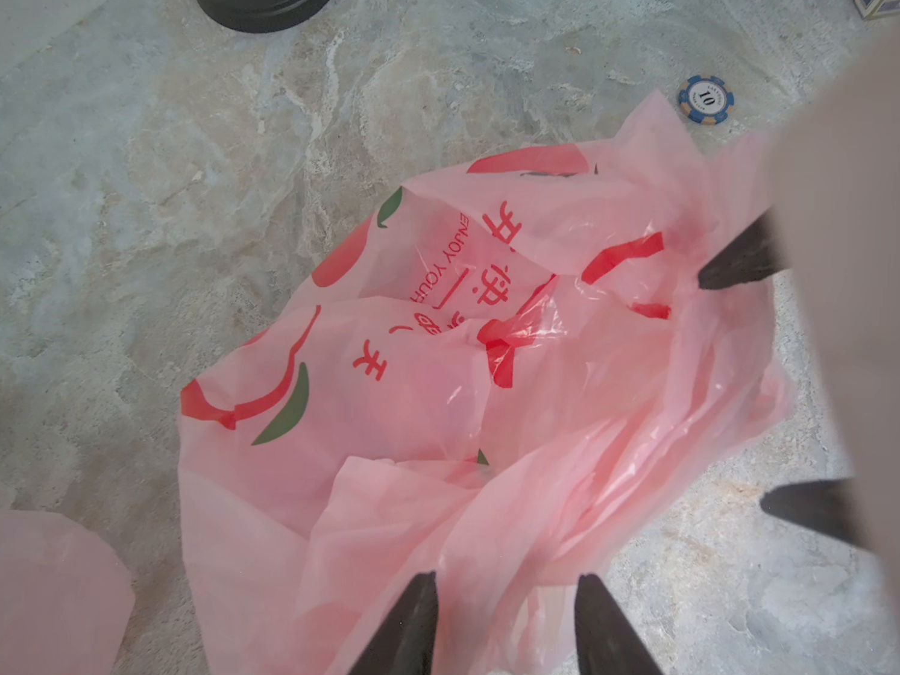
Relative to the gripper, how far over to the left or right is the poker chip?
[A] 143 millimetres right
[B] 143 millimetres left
[A]

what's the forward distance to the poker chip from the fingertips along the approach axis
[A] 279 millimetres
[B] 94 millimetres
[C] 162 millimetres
[A]

